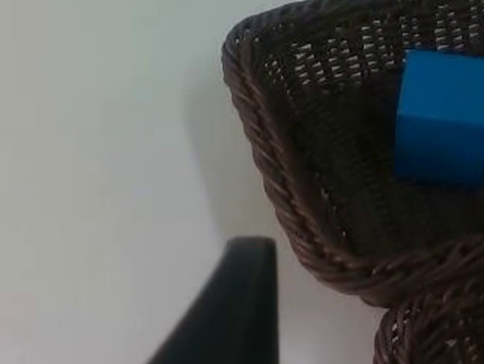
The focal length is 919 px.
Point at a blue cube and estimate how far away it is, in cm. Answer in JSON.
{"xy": [445, 116], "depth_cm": 47.2}
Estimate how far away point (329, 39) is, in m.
0.542
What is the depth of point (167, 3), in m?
0.642
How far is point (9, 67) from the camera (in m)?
0.598
